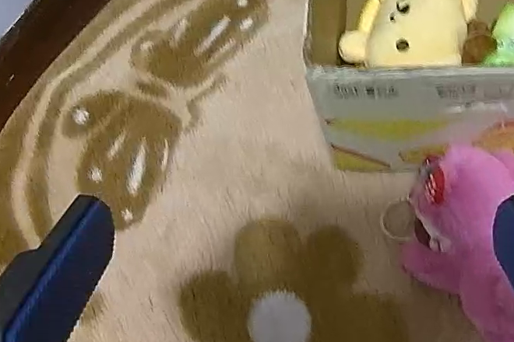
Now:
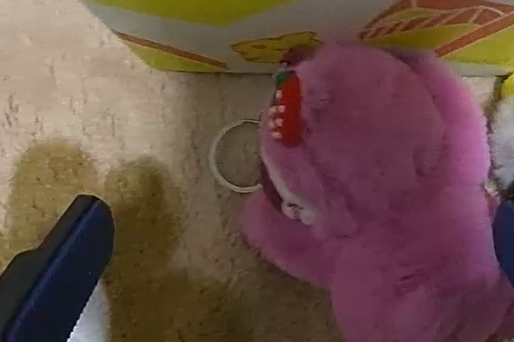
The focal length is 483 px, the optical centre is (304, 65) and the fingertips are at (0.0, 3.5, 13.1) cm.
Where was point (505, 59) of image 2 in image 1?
out of view
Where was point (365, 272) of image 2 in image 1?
[481, 281]
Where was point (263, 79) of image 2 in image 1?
[410, 173]
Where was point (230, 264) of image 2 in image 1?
[395, 283]
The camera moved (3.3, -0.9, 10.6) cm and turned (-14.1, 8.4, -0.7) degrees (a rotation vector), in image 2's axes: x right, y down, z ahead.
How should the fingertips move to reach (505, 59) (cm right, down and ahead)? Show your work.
In image 1: out of view, so can't triangulate
Depth by eye ≈ 14.3 cm
Right of the camera ≈ 6.4 cm
Down from the camera ≈ -0.2 cm
From the fingertips = (right, down, depth) - fingertips = (6.4, -0.2, 14.3) - (0.0, 3.5, 13.1) = (6.4, -3.7, 1.2) cm
Would closing now pinch that exact spot? no
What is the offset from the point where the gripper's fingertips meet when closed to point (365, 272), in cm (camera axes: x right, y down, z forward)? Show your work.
In image 1: (481, 281)
Lens distortion: too large to triangulate
Depth by eye ≈ 10.8 cm
Right of the camera ≈ 1.5 cm
Down from the camera ≈ 5.0 cm
From the fingertips = (right, down, depth) - fingertips = (1.5, 5.0, 10.8) - (0.0, 3.5, 13.1) = (1.5, 1.5, -2.3) cm
Would closing now pinch that exact spot? maybe
